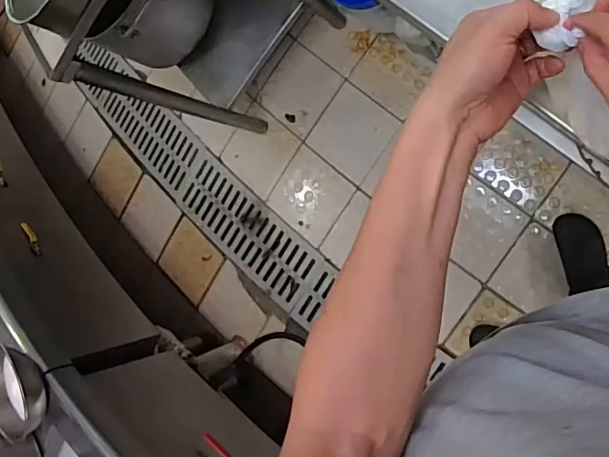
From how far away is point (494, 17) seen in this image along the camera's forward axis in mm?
331

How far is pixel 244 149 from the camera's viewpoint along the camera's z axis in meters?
1.631

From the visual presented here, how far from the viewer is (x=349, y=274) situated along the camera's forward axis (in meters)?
0.366

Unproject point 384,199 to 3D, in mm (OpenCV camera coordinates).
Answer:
(53, -19, 364)

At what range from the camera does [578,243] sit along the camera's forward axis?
121.5 cm

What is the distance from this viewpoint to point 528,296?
1285 mm

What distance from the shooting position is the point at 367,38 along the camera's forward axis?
1449mm

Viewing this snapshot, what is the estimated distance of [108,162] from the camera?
182.7 centimetres

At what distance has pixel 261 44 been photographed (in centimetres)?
139.8

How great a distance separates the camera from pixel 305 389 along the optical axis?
36.8 cm

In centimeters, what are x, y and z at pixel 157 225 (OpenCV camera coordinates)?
(-46.9, 0.6, 172.6)
